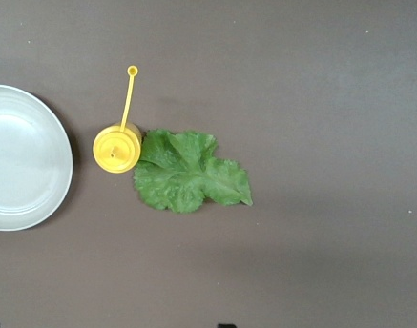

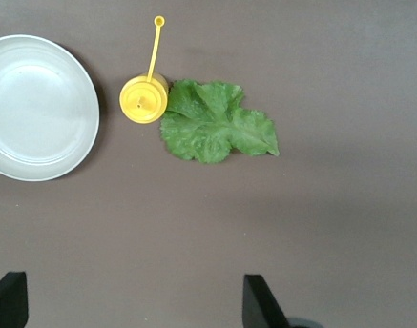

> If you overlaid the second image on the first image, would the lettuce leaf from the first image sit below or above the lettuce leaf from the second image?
Below.
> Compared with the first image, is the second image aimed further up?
No.
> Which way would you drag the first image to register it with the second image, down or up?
Up.
